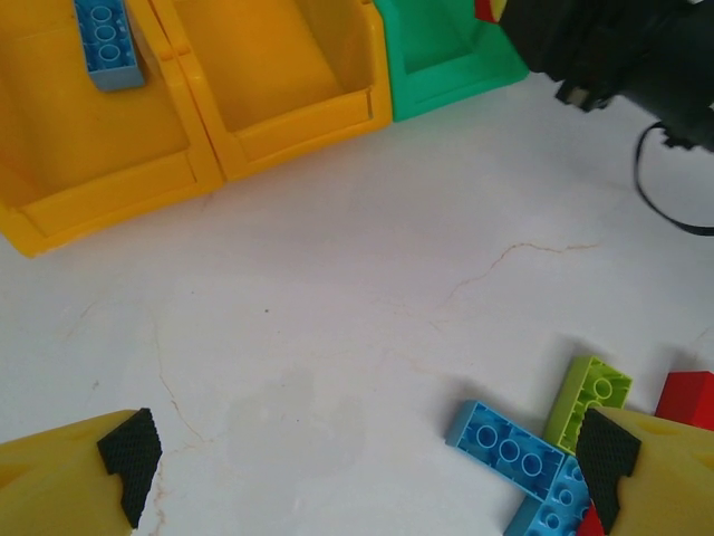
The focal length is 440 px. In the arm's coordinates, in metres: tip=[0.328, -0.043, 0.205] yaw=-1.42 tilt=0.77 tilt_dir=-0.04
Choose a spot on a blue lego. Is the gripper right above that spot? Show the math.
Blue lego: at (484, 434)
Spot straight below the gripper: (311, 414)
Gap right in the image ≈ 0.105 m
Gap up in the image ≈ -0.014 m
Image right, in the arm's axes = (cos(yaw), sin(yaw)) = (cos(-1.42), sin(-1.42)) = (0.150, -0.989)
Image up, in the arm's axes = (-sin(yaw), cos(yaw)) = (0.989, 0.150)
Move = gap right × image right + gap up × image up = 0.105 × (0.150, -0.989) + (-0.014) × (0.989, 0.150) = (0.002, -0.106) m
Goal = tip + move = (0.328, -0.043) + (0.002, -0.106) = (0.330, -0.149) m
Length of the move = √(0.002² + (-0.106)²) = 0.106 m
Lined up (within 0.02 m)? 0.106 ≥ 0.02, so no
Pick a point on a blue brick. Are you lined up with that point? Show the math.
Blue brick: at (559, 516)
Spot straight below the gripper: (311, 414)
Gap right in the image ≈ 0.146 m
Gap up in the image ≈ -0.061 m
Image right, in the arm's axes = (cos(yaw), sin(yaw)) = (cos(-1.42), sin(-1.42)) = (0.150, -0.989)
Image up, in the arm's axes = (-sin(yaw), cos(yaw)) = (0.989, 0.150)
Move = gap right × image right + gap up × image up = 0.146 × (0.150, -0.989) + (-0.061) × (0.989, 0.150) = (-0.038, -0.154) m
Goal = tip + move = (0.328, -0.043) + (-0.038, -0.154) = (0.290, -0.197) m
Length of the move = √((-0.038)² + (-0.154)²) = 0.159 m
Lined up (within 0.02 m)? 0.159 ≥ 0.02, so no
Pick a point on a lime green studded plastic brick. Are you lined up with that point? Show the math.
Lime green studded plastic brick: at (594, 384)
Spot straight below the gripper: (311, 414)
Gap right in the image ≈ 0.180 m
Gap up in the image ≈ 0.015 m
Image right, in the arm's axes = (cos(yaw), sin(yaw)) = (cos(-1.42), sin(-1.42)) = (0.150, -0.989)
Image up, in the arm's axes = (-sin(yaw), cos(yaw)) = (0.989, 0.150)
Move = gap right × image right + gap up × image up = 0.180 × (0.150, -0.989) + 0.015 × (0.989, 0.150) = (0.042, -0.176) m
Goal = tip + move = (0.328, -0.043) + (0.042, -0.176) = (0.370, -0.219) m
Length of the move = √(0.042² + (-0.176)²) = 0.181 m
Lined up (within 0.02 m)? 0.181 ≥ 0.02, so no
